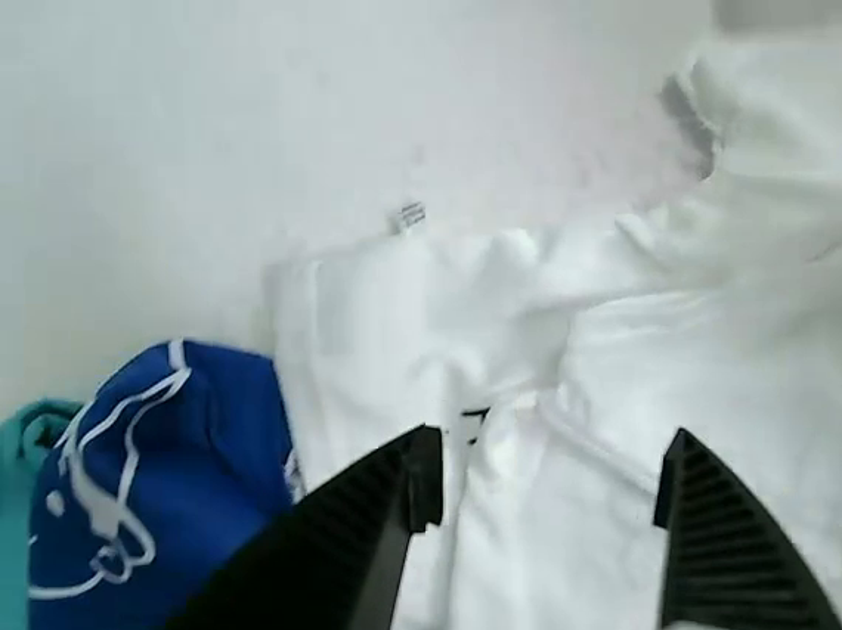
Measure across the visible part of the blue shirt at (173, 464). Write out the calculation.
Actual size ≈ 14.6 cm
Edge pixels: (28, 603), (274, 369)
Apparent size = sqrt((274 - 28)^2 + (603 - 369)^2) = 340 px
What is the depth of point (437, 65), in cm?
26.6
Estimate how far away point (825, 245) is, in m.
0.248
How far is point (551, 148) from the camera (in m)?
0.261
